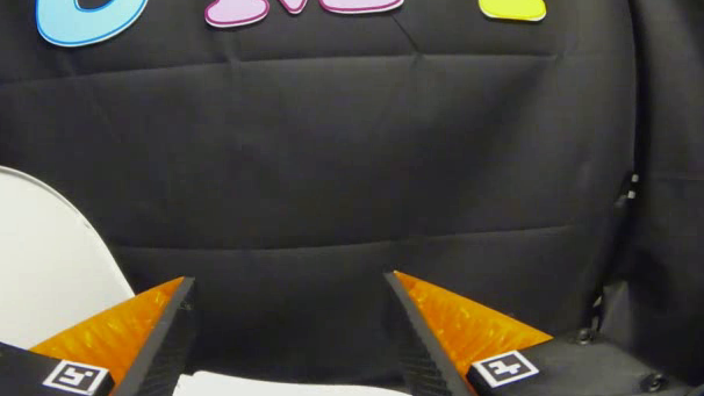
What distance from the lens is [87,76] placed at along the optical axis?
22.41 inches

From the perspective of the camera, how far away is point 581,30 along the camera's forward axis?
635 mm

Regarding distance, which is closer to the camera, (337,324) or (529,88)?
(529,88)

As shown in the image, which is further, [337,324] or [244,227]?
[337,324]

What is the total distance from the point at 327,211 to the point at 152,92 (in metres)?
0.409

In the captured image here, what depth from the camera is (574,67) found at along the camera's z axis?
65.9 centimetres

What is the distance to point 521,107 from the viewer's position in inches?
26.52

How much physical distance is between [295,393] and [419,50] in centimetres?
67.1

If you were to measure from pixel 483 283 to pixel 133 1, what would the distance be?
0.968 m

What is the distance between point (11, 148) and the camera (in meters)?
0.580

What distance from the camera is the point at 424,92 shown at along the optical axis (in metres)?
0.650

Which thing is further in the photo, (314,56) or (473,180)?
(473,180)

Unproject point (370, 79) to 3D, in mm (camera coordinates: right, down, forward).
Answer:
(36, -234, 634)

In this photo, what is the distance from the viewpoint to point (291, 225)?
690mm

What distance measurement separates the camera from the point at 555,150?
0.704 meters

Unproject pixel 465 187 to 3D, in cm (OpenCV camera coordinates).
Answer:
(21.6, -1.6, 70.5)

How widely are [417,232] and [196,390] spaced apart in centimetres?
49.3

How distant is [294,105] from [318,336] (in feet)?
1.774

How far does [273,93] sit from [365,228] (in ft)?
1.067

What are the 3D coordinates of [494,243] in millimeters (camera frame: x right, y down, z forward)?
(292, 115, 743)

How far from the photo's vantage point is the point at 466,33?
626mm
